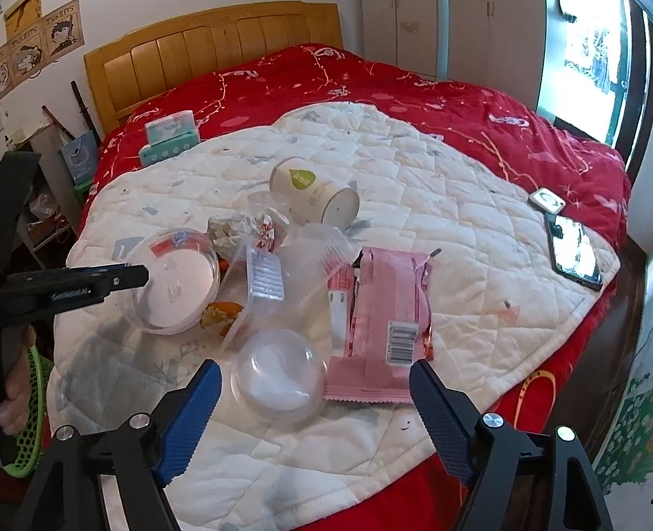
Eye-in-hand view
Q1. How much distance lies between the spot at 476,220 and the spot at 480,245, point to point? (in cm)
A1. Best guess: 7.1 cm.

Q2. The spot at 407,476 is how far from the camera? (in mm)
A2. Somewhere near 136 mm.

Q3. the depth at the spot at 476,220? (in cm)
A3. The camera is 32.2 cm from the spot at 476,220.

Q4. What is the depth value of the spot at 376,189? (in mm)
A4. The camera is 383 mm from the spot at 376,189.

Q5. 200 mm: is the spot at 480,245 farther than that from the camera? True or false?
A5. True.

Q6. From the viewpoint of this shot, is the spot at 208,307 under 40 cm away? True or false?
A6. True.

